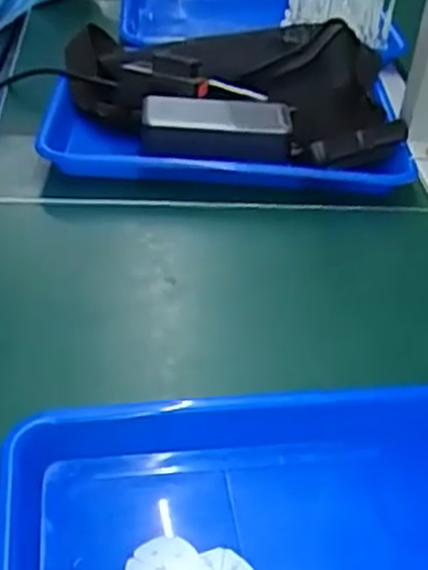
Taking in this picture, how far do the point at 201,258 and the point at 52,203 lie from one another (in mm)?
140

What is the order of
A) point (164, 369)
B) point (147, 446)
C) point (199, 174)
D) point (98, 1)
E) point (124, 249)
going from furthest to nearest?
point (98, 1) → point (199, 174) → point (124, 249) → point (164, 369) → point (147, 446)

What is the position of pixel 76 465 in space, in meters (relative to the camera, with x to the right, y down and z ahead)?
(-0.079, 0.103, 0.426)

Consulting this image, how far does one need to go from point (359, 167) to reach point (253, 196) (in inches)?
3.92

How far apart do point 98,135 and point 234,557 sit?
17.89 inches

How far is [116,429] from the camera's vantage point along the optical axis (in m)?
0.428

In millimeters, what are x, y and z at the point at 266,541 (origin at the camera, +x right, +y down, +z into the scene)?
(28, 136, 391)

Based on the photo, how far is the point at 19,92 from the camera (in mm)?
797

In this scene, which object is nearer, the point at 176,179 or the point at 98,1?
the point at 176,179

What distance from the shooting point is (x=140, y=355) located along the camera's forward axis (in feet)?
1.627

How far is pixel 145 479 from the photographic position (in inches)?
16.57

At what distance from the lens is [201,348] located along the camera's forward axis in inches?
20.06

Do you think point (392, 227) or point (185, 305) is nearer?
point (185, 305)

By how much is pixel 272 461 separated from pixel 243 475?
0.79 inches

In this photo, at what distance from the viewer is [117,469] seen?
1.408 ft

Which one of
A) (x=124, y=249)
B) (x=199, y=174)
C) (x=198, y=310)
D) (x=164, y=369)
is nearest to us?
(x=164, y=369)

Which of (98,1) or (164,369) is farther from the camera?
(98,1)

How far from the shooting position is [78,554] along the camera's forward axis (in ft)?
1.237

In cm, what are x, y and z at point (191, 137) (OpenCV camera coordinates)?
(-1.9, -12.4, 65.9)

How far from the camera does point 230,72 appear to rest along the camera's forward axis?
0.799 meters

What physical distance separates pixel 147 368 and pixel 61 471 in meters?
0.094

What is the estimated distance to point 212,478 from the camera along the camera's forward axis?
42.4cm

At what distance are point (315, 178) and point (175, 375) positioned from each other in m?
0.254
